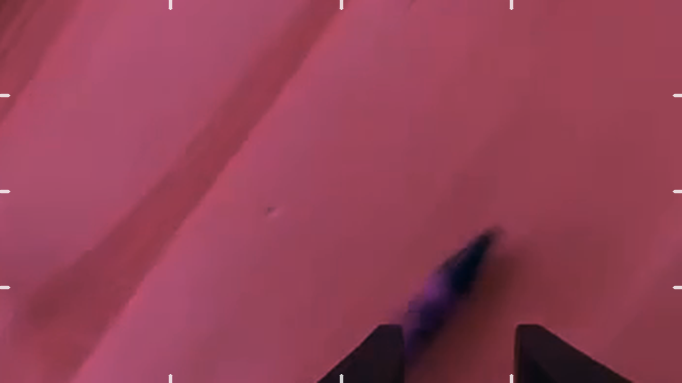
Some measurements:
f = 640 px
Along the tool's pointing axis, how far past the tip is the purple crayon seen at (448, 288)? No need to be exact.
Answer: 2 centimetres
